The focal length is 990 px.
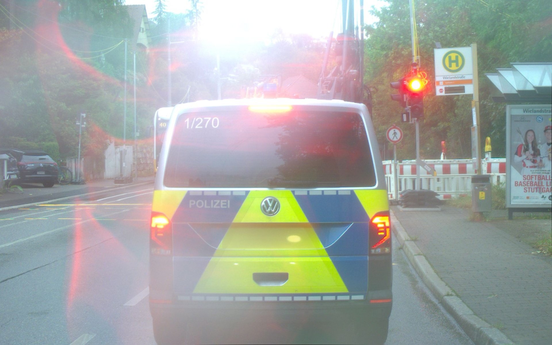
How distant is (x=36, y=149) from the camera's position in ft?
122

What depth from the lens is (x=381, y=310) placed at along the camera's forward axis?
6.98m

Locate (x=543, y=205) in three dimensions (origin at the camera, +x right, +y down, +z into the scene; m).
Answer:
(5.19, 0.70, 18.97)

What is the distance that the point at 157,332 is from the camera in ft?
23.1

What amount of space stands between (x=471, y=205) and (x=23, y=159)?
18.3 meters

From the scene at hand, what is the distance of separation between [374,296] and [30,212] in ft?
58.5

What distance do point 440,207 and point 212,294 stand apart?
15648 mm

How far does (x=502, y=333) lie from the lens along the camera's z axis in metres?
7.73

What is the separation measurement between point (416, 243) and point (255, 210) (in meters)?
8.59

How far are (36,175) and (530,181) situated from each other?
875 inches

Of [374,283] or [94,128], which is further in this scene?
[94,128]

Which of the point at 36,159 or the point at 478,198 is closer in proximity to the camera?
the point at 478,198

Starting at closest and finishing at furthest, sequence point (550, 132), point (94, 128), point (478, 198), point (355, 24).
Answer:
point (550, 132)
point (478, 198)
point (94, 128)
point (355, 24)

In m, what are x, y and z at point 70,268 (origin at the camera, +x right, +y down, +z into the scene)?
(-2.70, 1.31, 13.08)

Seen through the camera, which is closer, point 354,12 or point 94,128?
point 94,128

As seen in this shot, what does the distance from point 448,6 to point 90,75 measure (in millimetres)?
18091

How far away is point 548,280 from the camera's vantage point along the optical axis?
10969mm

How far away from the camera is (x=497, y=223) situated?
18442 mm

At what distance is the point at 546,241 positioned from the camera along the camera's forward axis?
1514cm

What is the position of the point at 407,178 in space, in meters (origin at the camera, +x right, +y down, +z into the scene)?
(3.28, 0.24, 24.15)

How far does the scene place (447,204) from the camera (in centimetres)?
2214

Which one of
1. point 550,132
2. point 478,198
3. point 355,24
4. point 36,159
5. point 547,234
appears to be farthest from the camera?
point 355,24

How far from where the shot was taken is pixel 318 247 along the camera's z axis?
23.0 feet
